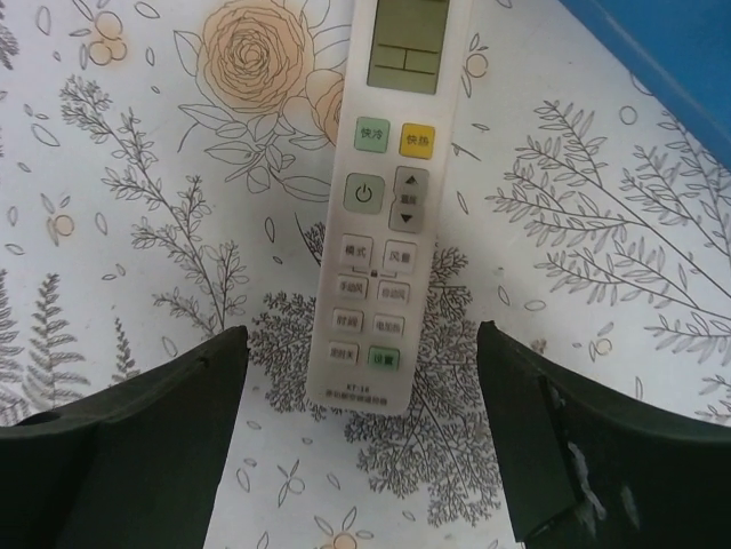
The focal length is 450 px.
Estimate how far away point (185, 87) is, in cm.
15.5
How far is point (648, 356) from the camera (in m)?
0.164
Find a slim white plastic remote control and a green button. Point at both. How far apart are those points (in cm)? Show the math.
Slim white plastic remote control: at (407, 42), depth ~ 13.3 cm
Green button: at (371, 130), depth ~ 13.7 cm
Difference across the image ~ 2.8 cm
Depth difference = 13.7 - 13.3 = 0.4 cm
Total distance = sqrt(difference across the image**2 + depth difference**2) = sqrt(2.8**2 + 0.4**2) = 2.8 cm
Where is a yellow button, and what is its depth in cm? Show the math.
Position in the image: (417, 137)
Edge pixels: (401, 139), (433, 143)
Size in pixels = sqrt((433 - 401)**2 + (143 - 139)**2) = 32 px
True size ~ 1.0 cm
Distance = focal length * true size / size in pixels = 450 * 1.0 / 32 = 14.1 cm
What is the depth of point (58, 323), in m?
0.168
